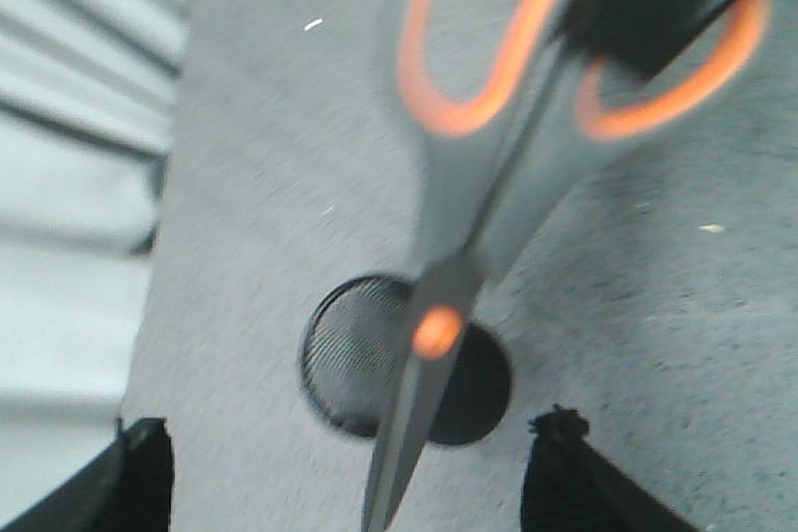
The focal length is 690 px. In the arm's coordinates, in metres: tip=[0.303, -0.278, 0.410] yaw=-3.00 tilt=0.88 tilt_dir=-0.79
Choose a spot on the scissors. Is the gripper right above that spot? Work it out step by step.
Scissors: at (497, 177)
Spot straight below the gripper: (678, 496)
Offset right in the picture ≈ 0.010 m (measured parallel to the ground, though from here the point appears left of the landing spot)
Offset up in the picture ≈ 0.071 m
Picture right, in the arm's axes = (cos(yaw), sin(yaw)) = (cos(-3.00), sin(-3.00)) = (-0.990, -0.141)
Picture up, in the arm's axes = (-sin(yaw), cos(yaw)) = (0.141, -0.990)
Move = offset right * picture right + offset up * picture up = 0.010 * (-0.990, -0.141) + 0.071 * (0.141, -0.990) = (0.000, -0.072) m
New position = tip + move = (0.303, -0.278) + (0.000, -0.072) = (0.303, -0.350) m
Distance to move = sqrt(0.000^2 + (-0.072)^2) = 0.072 m
Lined up (within 0.02 m)? 0.072 >= 0.02, so no
